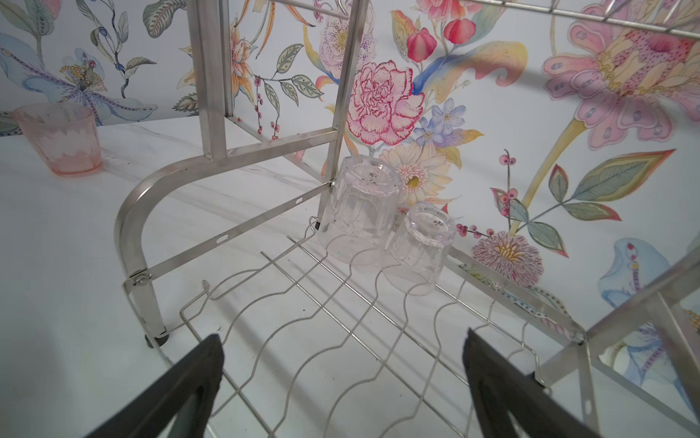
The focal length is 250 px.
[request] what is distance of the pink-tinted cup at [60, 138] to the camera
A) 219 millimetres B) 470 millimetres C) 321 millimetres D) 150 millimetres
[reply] C) 321 millimetres
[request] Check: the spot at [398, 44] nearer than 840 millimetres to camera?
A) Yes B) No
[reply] A) Yes
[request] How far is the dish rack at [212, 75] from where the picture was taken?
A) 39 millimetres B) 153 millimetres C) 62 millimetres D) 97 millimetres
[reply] B) 153 millimetres
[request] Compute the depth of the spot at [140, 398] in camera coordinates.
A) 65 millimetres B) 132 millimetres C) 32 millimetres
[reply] A) 65 millimetres
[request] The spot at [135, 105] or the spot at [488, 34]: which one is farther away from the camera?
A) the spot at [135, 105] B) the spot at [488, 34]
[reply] A) the spot at [135, 105]
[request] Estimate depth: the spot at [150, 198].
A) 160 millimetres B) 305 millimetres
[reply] A) 160 millimetres
